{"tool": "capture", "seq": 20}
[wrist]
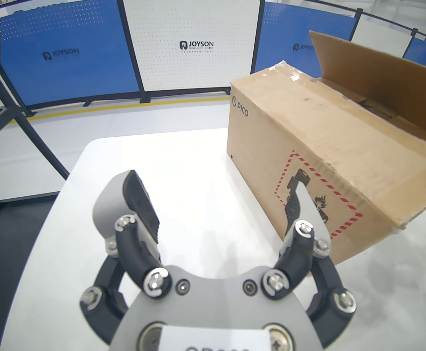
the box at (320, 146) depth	16.5 cm
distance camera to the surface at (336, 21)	193.4 cm
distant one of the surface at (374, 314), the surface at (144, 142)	The surface at (144, 142)
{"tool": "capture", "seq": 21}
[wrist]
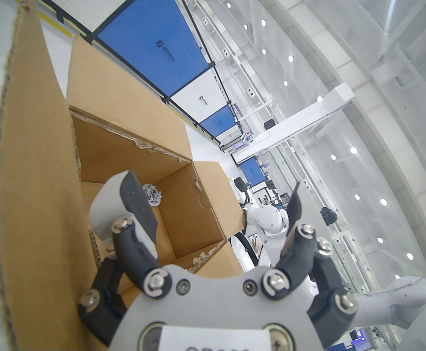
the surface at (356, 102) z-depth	412.5 cm
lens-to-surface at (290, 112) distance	613.2 cm
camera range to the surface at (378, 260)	550.7 cm
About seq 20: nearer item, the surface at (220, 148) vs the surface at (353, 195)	The surface at (353, 195)
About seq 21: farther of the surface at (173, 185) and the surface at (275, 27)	The surface at (275, 27)
